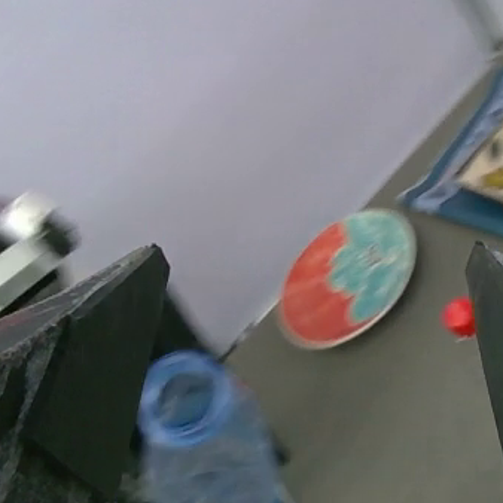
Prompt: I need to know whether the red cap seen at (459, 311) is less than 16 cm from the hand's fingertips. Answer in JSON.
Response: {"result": false}

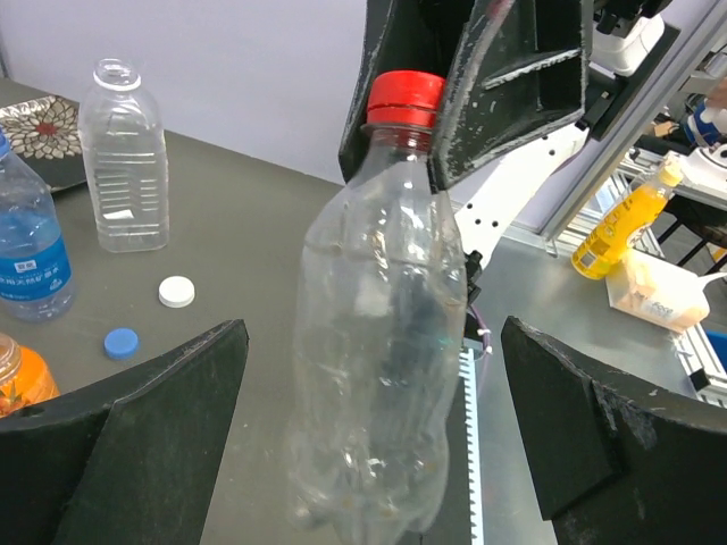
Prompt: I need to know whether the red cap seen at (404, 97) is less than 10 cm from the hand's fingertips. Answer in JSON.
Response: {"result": true}

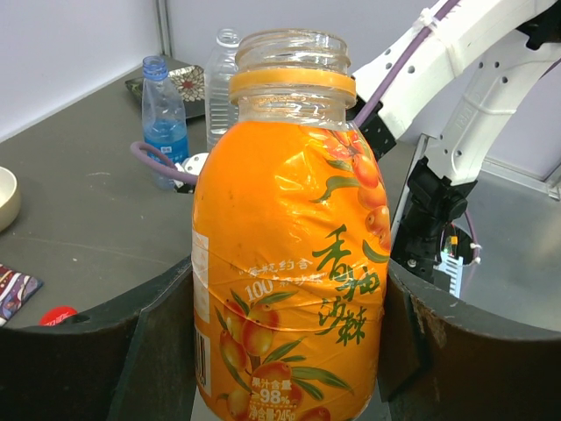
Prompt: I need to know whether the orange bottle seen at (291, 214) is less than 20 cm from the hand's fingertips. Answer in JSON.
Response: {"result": true}

